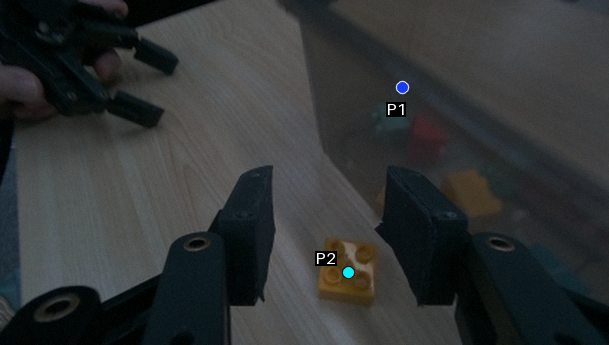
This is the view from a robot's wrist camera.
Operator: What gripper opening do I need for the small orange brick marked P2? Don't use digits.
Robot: Thirty-one millimetres.
